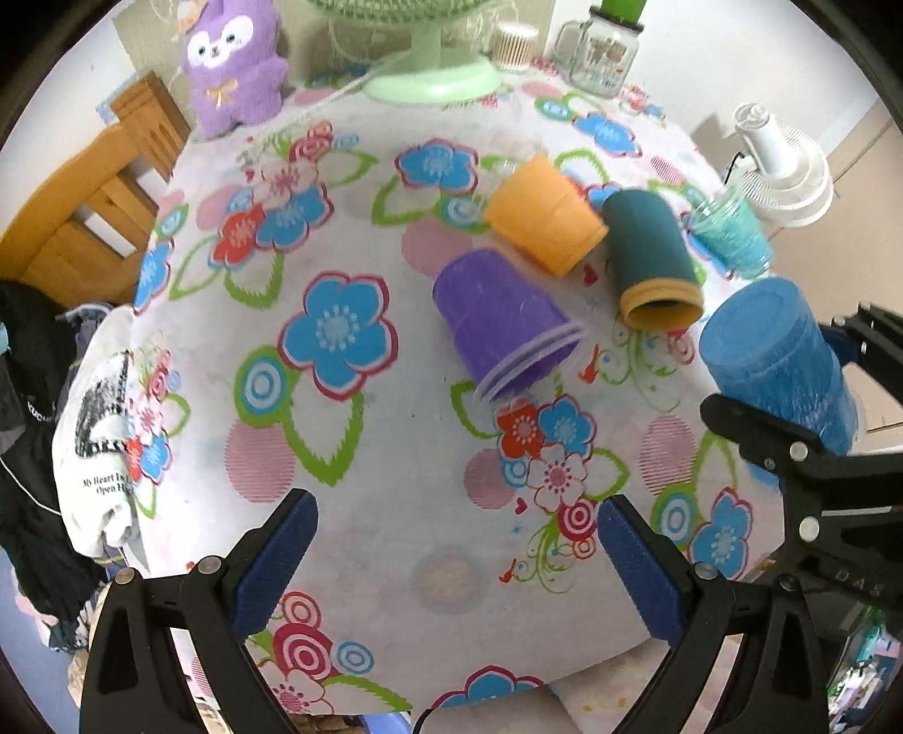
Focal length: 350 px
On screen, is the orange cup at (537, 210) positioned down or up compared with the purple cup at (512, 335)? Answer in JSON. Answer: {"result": "up"}
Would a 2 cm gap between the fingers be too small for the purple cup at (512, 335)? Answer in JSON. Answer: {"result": true}
